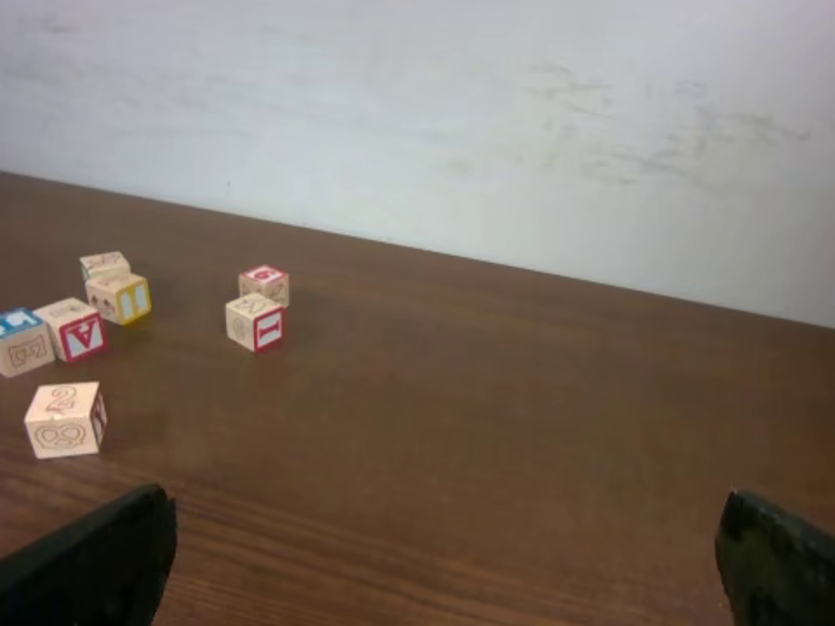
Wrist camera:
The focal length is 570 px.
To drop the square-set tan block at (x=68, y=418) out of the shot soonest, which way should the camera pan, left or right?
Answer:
right
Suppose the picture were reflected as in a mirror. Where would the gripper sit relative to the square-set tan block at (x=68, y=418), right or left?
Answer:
left
